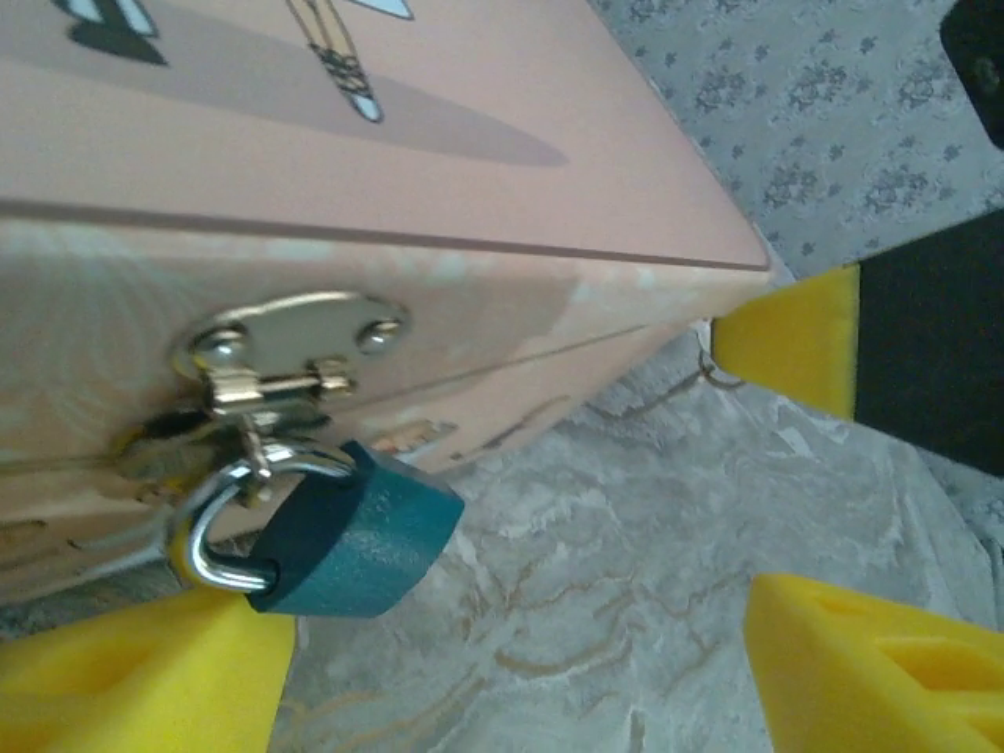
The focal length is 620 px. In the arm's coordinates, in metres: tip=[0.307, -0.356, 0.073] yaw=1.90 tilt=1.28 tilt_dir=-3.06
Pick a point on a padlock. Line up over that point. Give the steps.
Padlock: at (353, 542)
Going straight down, the gripper lands at: (346, 688)
Error right in the picture ≈ -0.031 m
Error up in the picture ≈ -0.001 m
Picture right, in the arm's axes = (cos(yaw), sin(yaw)) = (cos(1.90), sin(1.90)) = (-0.323, 0.946)
Picture up, in the arm's axes = (-sin(yaw), cos(yaw)) = (-0.946, -0.323)
Move = error right * picture right + error up * picture up = -0.031 * (-0.323, 0.946) + (-0.001) * (-0.946, -0.323) = (0.011, -0.029) m
Target = tip + move = (0.307, -0.356) + (0.011, -0.029) = (0.318, -0.385) m
Distance to move = sqrt(0.011^2 + (-0.029)^2) = 0.031 m
Lined up to begin with (within 0.02 m)? 0.031 >= 0.02, so no
